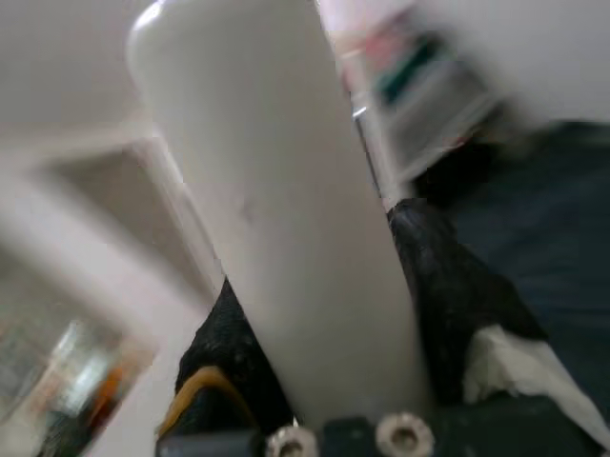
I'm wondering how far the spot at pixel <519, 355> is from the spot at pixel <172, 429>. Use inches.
2.3 in.

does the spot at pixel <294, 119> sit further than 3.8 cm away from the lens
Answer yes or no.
Yes.

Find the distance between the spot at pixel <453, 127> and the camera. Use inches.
32.2 in.

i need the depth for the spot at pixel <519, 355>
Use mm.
66 mm.

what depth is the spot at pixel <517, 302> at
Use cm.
6.7 cm.

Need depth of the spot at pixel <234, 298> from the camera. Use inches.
2.7 in.

